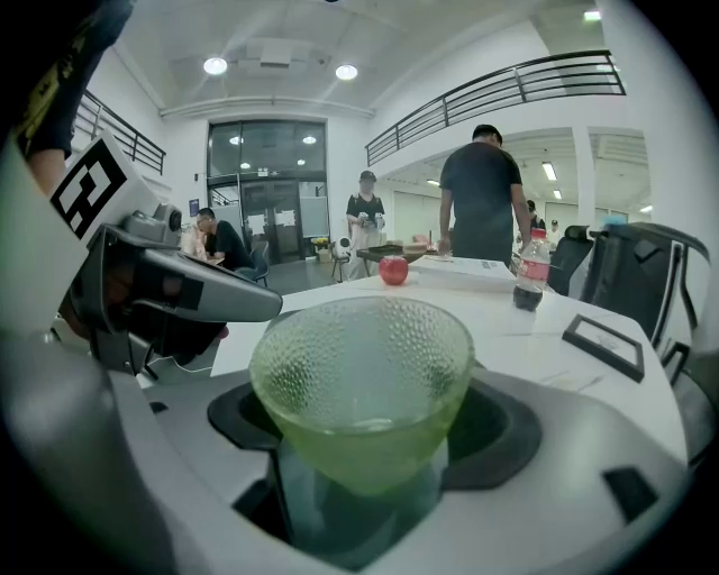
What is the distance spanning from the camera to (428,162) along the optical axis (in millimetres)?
3194

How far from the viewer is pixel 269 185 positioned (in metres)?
4.399

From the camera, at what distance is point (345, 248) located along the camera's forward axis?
296.4 cm

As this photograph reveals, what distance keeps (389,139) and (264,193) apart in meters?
3.996

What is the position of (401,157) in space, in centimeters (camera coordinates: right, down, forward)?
(92.7, -318.7, 359.5)

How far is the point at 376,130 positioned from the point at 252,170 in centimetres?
403.6

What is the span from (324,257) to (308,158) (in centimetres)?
332.8

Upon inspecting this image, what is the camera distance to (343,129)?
441.5 centimetres

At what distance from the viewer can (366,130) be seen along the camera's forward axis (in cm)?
468.2

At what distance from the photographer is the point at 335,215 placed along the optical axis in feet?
17.448

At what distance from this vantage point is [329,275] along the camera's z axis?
148.13 inches

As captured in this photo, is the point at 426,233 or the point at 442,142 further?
the point at 426,233

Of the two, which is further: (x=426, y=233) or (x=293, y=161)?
(x=426, y=233)

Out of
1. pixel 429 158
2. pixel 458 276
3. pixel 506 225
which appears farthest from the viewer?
pixel 429 158

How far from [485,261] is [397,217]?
6.396 metres

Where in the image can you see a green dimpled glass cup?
[363,386]

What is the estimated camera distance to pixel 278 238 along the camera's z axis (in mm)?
5010

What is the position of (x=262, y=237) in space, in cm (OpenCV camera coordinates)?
(-318.9, -152.8, 477.8)
